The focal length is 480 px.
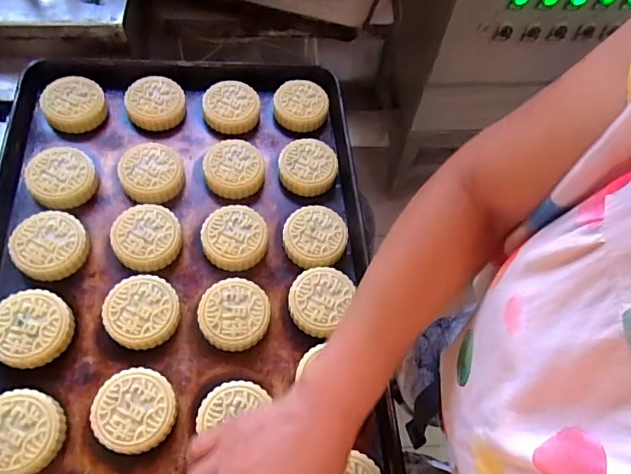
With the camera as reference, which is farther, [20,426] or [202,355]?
[202,355]

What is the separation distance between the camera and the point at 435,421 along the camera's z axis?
500 mm

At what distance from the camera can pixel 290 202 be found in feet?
1.917

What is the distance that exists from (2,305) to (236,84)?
0.367 meters

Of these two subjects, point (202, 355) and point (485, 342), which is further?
point (202, 355)

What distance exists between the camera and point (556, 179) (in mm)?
280

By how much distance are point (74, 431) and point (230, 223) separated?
0.815 feet

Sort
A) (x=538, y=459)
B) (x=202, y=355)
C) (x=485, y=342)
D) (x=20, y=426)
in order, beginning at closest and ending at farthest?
1. (x=538, y=459)
2. (x=485, y=342)
3. (x=20, y=426)
4. (x=202, y=355)

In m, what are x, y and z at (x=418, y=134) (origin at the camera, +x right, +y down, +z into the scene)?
(0.275, -0.275, 1.298)

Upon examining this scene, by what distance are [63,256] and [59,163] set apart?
0.371 feet

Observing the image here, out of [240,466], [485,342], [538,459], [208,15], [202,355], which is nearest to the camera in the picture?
[538,459]

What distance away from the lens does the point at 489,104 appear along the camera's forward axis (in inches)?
46.66

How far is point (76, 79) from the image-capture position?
0.591 metres

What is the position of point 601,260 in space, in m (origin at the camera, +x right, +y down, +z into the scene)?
(0.140, 0.011, 0.237)

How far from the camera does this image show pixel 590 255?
24.2 centimetres

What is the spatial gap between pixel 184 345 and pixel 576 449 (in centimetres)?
36.2

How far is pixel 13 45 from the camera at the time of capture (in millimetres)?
638

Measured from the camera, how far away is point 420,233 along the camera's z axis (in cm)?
36.4

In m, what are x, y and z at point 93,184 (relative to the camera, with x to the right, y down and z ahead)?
(-0.250, -0.059, 0.543)

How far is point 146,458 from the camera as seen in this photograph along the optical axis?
1.441 ft

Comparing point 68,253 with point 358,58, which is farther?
point 358,58

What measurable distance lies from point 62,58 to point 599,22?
40.44 inches

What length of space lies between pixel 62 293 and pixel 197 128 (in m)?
0.256
